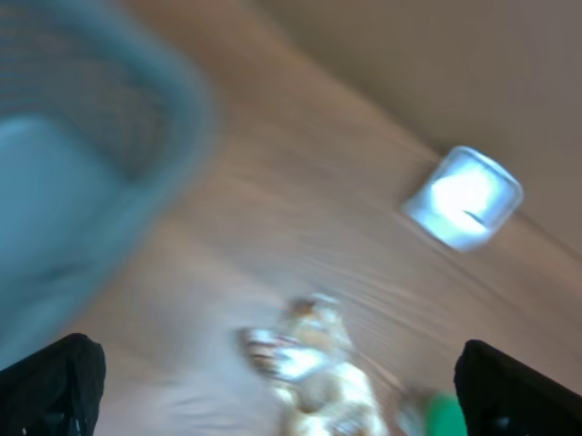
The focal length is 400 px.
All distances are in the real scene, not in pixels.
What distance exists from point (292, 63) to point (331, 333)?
1.455ft

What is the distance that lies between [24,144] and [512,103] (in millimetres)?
658

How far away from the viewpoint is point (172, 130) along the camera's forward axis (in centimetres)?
56.8

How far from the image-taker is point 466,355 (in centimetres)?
9.4

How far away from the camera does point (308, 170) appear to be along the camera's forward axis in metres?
0.62

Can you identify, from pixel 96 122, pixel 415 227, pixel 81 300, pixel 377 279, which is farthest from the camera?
pixel 415 227

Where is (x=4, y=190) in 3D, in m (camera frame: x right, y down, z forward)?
(-0.345, -0.033, 0.456)

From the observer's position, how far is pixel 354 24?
0.61m

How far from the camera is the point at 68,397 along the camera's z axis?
0.08 m

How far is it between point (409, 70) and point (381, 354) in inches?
17.03

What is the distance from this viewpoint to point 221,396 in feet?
1.61

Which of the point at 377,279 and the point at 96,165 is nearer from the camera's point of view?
the point at 96,165

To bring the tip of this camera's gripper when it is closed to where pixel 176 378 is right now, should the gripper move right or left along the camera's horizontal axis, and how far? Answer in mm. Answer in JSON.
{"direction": "left", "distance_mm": 137}

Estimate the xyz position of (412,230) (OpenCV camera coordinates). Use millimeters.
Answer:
(197, 21, 646)

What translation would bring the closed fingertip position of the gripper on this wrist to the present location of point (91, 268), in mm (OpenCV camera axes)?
(-238, 27, 373)

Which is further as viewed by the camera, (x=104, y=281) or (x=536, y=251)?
(x=536, y=251)

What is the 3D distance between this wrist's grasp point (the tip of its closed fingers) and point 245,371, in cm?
44.7

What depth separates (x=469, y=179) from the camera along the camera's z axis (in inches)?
23.89

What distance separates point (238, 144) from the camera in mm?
595

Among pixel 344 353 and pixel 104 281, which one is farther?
pixel 344 353

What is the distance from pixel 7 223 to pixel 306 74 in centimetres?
49.1

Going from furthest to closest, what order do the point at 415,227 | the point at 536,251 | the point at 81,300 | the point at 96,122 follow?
the point at 536,251, the point at 415,227, the point at 96,122, the point at 81,300

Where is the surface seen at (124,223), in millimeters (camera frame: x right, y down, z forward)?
(-214, 7, 496)

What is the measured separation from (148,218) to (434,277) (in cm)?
44.4

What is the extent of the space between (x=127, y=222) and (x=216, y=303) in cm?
15.7

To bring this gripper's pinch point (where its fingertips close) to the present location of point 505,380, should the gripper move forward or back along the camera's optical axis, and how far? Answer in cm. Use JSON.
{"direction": "back", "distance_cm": 1.7}

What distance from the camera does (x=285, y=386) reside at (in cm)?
51.5
